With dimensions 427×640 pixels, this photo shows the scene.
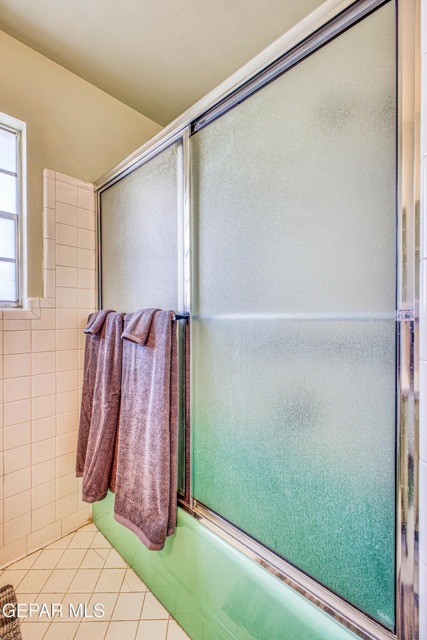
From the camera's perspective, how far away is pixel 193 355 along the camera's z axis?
1034 millimetres

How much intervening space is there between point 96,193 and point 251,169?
1.05 m

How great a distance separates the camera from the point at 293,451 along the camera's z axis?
0.76 meters

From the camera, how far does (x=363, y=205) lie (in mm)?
641

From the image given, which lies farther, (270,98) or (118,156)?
(118,156)

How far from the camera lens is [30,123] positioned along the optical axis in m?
1.34

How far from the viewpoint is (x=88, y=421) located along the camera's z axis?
1410mm

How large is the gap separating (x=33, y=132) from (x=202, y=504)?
1.75m

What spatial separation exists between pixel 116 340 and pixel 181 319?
0.35 m

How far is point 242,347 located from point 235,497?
48cm

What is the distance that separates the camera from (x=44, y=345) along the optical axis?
4.57 ft

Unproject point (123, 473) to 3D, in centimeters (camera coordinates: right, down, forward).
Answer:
(-35, 59, 112)

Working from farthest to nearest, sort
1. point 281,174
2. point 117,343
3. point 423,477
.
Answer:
1. point 117,343
2. point 281,174
3. point 423,477

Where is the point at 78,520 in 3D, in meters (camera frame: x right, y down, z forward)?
(-0.71, 1.05, 1.53)

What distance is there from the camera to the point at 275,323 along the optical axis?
797 millimetres

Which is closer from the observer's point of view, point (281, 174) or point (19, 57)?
point (281, 174)

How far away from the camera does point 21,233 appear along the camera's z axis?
1.38 meters

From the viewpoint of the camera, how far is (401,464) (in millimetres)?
586

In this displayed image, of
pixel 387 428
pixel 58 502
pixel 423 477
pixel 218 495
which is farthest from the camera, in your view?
pixel 58 502

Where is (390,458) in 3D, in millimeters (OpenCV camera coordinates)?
(371, 290, 609)

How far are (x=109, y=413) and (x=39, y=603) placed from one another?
75 centimetres

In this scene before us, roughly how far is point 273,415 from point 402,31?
0.89 meters

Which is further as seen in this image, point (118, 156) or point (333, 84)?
point (118, 156)
